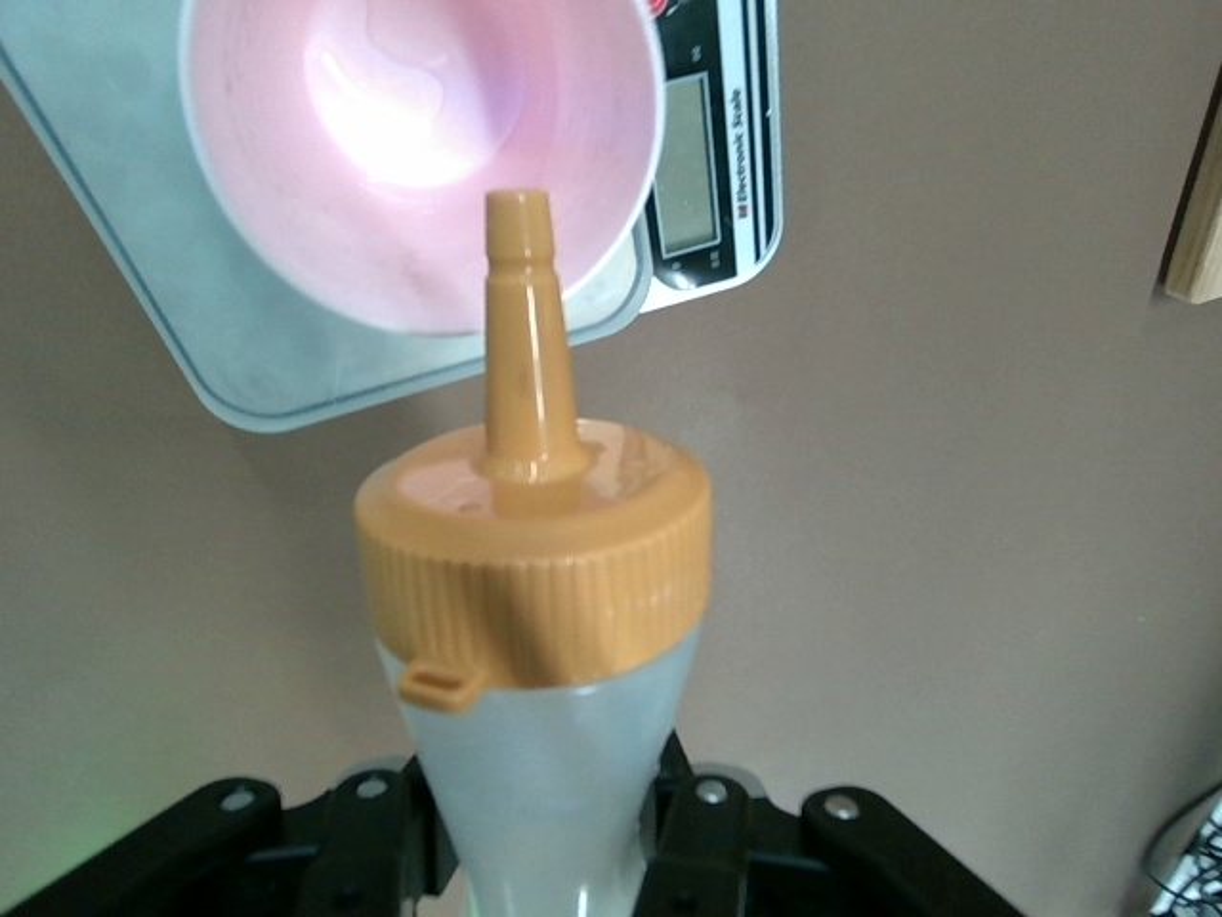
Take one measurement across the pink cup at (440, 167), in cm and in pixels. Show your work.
True size ≈ 7.4 cm
Opposite edges: (203, 167), (653, 167)
Size in the image = 653 − 203 = 450 px
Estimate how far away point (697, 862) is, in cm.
9.5
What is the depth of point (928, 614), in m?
0.452
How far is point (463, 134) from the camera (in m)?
0.194
